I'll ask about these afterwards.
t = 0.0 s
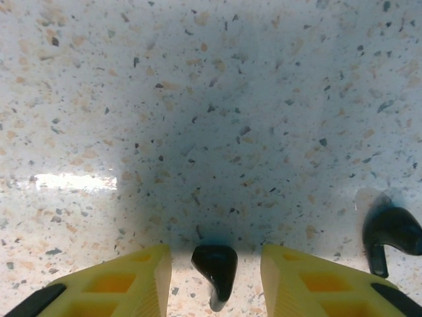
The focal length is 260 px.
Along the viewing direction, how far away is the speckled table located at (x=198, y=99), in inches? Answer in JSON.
{"estimate_in": 3.0}

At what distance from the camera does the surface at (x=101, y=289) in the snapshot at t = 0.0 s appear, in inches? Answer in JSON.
{"estimate_in": 2.8}

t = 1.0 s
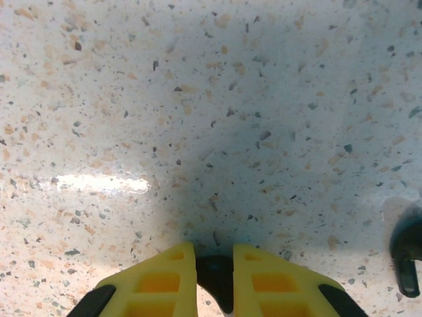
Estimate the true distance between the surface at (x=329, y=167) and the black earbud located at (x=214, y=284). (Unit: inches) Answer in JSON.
{"estimate_in": 2.2}

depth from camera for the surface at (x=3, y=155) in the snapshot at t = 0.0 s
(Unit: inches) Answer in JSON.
{"estimate_in": 3.1}

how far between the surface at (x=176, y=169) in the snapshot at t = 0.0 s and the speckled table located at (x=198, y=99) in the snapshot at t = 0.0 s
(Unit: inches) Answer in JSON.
{"estimate_in": 0.9}

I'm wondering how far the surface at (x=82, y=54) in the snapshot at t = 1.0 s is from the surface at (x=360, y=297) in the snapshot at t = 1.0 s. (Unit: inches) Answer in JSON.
{"estimate_in": 5.0}

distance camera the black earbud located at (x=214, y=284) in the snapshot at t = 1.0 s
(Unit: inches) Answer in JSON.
{"estimate_in": 3.5}

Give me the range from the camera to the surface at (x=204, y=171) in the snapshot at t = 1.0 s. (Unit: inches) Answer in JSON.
{"estimate_in": 3.2}

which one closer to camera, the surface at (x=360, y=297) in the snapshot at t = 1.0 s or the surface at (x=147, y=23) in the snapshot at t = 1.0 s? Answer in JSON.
{"estimate": "surface at (x=147, y=23) in the snapshot at t = 1.0 s"}

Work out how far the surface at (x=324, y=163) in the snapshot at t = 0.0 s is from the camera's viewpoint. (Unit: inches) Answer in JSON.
{"estimate_in": 3.3}

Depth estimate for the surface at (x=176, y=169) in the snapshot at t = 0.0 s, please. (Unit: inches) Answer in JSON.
{"estimate_in": 3.3}

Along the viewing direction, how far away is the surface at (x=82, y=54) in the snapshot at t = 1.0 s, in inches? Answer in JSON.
{"estimate_in": 2.8}

